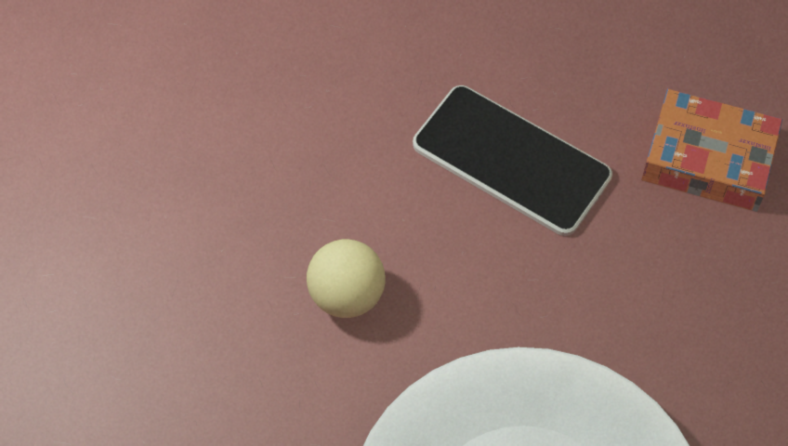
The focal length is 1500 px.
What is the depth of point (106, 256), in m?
1.124
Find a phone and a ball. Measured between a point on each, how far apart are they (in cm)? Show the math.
Phone: at (513, 160), depth ≈ 115.3 cm
Ball: at (346, 278), depth ≈ 105.4 cm
Difference across the image ≈ 15.3 cm
Depth difference = 115.3 − 105.4 = 9.9 cm
Total distance = √(difference across the image² + depth difference²) = √(15.3² + 9.9²) = 18.2 cm
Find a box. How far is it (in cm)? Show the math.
Position in the image: (713, 150)
Opposite edges: (654, 134), (770, 165)
Apparent size = √((770 − 654)² + (165 − 134)²) = 120 px
True size ≈ 8.9 cm
Distance from the camera = focal length × true size ÷ apparent size = 1500 × 8.9 ÷ 120 = 111.2 cm
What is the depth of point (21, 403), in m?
1.067
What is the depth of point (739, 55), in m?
1.210
